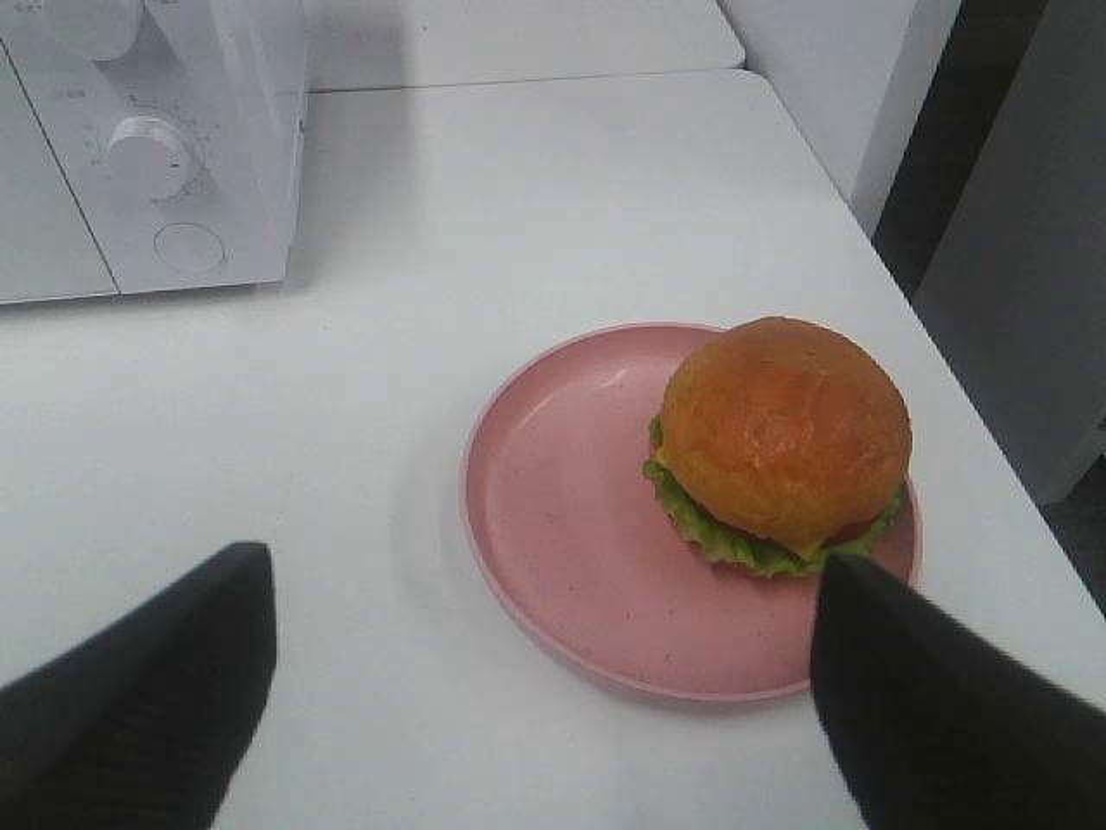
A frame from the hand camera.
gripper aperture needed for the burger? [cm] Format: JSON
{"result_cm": 10.3}
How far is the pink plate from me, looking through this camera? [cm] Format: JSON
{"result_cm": 38.5}
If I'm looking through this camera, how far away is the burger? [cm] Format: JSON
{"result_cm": 31.4}
